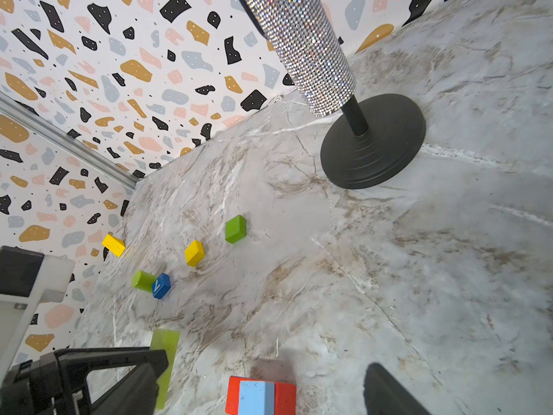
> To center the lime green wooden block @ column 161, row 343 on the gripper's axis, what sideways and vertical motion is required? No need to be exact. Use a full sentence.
The sideways and vertical offset from the gripper's axis to the lime green wooden block @ column 161, row 343 is 9 cm left and 11 cm down.
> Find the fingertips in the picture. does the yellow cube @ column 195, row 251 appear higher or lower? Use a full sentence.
The yellow cube @ column 195, row 251 is higher in the picture.
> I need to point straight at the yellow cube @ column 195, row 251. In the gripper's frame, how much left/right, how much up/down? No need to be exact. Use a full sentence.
In the gripper's own frame, pointing the fingers straight at the yellow cube @ column 195, row 251 calls for a shift of 10 cm left and 13 cm down.
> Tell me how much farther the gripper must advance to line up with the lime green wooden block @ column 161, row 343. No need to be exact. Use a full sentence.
The approach depth from the fingertips to the lime green wooden block @ column 161, row 343 is about 11 cm.
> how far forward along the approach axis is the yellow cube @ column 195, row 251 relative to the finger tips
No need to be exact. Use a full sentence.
Projected onto the approach axis, the distance from the fingertips to the yellow cube @ column 195, row 251 comes to 30 cm.
